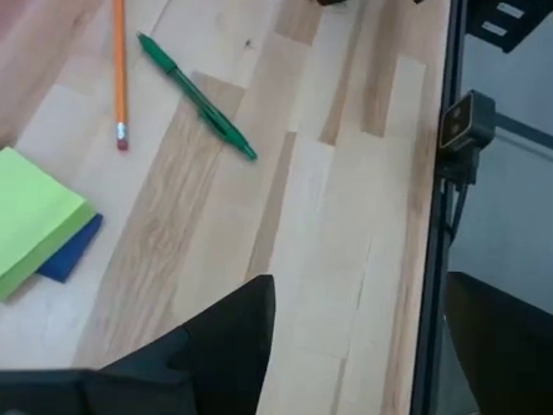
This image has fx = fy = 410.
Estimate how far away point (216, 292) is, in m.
0.289
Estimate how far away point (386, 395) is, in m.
0.299
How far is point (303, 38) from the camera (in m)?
0.394
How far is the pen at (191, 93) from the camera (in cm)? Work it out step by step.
Actual size ≈ 14.4 cm
Endpoints: (137, 36), (254, 160)
Size in pixels = √((254 − 137)² + (160 − 36)²) = 170 px
Depth = focal length × actual size ÷ size in pixels = 410 × 14.4 ÷ 170 = 34.7 cm
